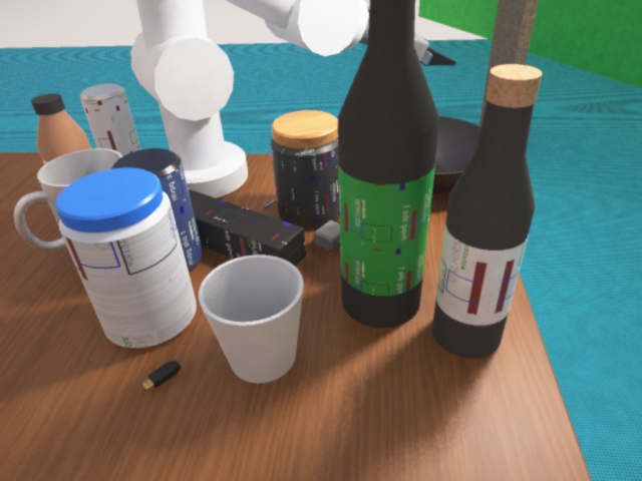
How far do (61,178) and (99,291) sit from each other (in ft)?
0.681

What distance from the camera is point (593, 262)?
1938 mm

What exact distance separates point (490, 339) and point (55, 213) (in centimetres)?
43.9

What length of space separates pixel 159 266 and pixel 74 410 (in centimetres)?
13.2

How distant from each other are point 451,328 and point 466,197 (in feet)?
0.396

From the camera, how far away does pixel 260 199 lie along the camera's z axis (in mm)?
638

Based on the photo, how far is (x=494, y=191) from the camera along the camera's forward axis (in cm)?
32.7

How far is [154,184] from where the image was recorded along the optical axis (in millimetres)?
390

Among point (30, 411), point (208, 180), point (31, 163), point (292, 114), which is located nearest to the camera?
point (30, 411)

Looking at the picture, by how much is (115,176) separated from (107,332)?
138mm

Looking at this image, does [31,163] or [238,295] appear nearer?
[238,295]

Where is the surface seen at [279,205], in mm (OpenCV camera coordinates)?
(-49, -41, 580)

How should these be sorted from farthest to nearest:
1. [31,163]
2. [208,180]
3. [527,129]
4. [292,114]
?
1. [31,163]
2. [208,180]
3. [292,114]
4. [527,129]

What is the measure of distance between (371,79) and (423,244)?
147 millimetres

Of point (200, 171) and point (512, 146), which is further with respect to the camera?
point (200, 171)

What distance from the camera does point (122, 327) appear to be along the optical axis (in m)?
0.417

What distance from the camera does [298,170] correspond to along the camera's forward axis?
0.529m

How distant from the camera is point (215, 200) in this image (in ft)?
1.855

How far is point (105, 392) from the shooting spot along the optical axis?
0.402m

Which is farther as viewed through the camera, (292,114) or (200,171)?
(200,171)

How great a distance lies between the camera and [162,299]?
16.27 inches

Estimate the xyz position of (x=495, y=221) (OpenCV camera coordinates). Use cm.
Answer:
(11.8, -1.3, 33.3)

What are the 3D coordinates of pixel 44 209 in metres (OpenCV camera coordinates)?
(-0.362, -0.040, 0.641)
